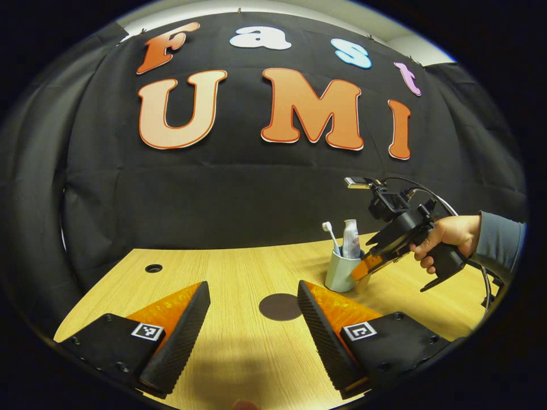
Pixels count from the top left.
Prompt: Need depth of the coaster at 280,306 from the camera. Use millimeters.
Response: ~347 mm

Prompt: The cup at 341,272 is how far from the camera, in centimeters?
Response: ~36.9 cm

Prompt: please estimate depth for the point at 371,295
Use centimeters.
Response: ~35.4 cm

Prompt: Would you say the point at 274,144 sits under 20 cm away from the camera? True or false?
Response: False

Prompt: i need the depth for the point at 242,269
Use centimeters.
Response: ~50.8 cm

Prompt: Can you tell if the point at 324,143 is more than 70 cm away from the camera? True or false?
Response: False

